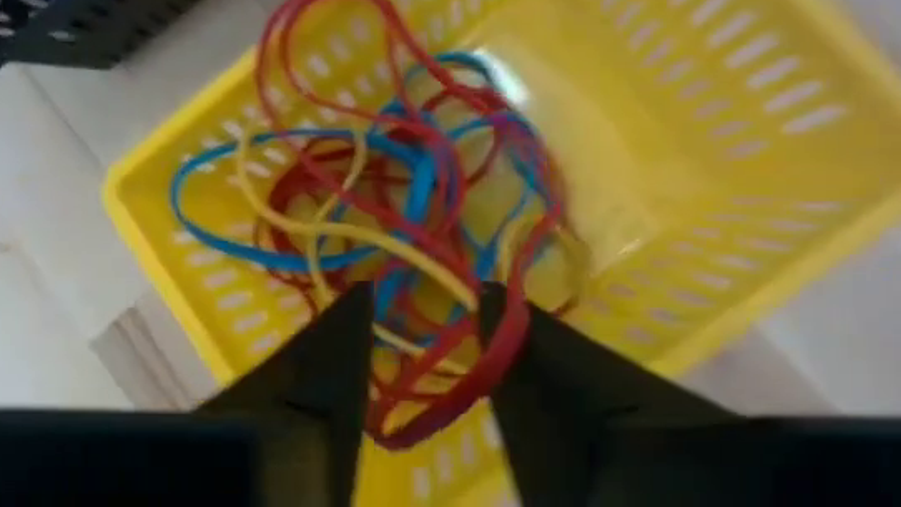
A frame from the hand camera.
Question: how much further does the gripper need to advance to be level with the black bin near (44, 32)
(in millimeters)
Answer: 54 mm

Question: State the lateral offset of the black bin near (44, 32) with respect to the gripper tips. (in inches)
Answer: left: 3.9 in

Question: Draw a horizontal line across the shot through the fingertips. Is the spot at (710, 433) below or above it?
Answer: below

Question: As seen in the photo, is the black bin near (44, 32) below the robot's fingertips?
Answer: no

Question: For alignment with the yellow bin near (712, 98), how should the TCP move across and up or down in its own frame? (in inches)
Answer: right: 3.2 in, then up: 1.3 in

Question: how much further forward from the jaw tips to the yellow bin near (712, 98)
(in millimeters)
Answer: 50 mm

